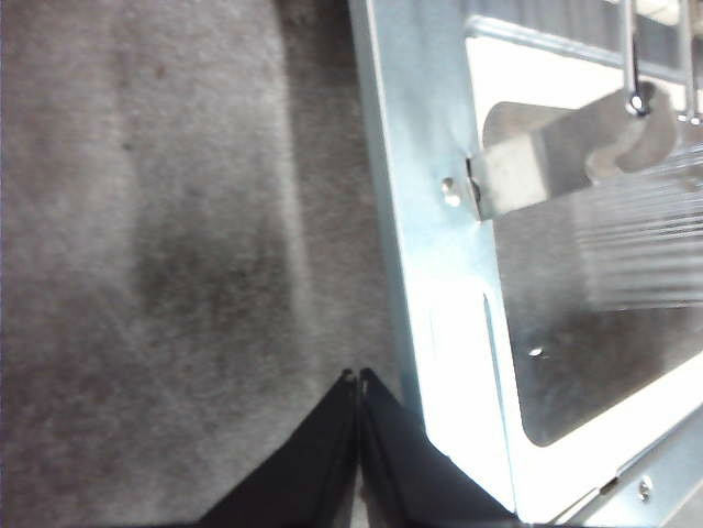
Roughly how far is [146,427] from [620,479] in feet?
0.423

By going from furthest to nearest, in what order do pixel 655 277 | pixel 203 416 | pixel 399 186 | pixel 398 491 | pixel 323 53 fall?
pixel 655 277 → pixel 323 53 → pixel 203 416 → pixel 399 186 → pixel 398 491

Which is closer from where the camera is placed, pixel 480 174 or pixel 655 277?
pixel 480 174

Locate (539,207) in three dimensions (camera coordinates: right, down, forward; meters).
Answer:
(0.072, -0.023, 0.200)

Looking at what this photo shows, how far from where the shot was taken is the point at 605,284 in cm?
22.5

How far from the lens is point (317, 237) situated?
13.9 cm

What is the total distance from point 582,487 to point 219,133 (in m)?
0.132

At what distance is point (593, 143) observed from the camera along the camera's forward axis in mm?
93

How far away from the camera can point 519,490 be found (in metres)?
0.110

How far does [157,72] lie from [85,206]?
35 millimetres

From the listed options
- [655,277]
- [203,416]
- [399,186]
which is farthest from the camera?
[655,277]

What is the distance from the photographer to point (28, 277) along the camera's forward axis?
98 millimetres

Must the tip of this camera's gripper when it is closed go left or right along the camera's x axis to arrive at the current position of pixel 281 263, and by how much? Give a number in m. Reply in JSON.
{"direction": "left", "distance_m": 0.022}

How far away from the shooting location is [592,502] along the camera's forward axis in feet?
0.444

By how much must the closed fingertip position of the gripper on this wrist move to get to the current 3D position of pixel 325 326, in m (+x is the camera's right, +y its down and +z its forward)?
(-0.010, -0.013, 0.015)

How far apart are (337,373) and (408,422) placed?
5.1 centimetres

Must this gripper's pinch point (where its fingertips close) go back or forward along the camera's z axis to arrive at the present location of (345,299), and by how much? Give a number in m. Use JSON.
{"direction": "forward", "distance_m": 0.020}

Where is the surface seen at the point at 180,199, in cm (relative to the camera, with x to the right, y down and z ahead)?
(-4.2, -1.5, 11.7)

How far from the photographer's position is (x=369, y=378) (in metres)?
0.112

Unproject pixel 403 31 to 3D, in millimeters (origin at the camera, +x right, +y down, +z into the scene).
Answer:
(9, -47, 102)

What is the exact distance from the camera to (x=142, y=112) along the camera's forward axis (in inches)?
4.43

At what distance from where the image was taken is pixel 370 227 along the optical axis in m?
0.150

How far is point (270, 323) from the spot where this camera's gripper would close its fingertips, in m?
0.028

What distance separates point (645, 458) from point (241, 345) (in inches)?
4.99

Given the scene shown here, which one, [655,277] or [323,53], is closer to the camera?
[323,53]

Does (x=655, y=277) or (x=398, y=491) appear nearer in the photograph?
(x=398, y=491)

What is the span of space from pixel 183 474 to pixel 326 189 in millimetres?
80
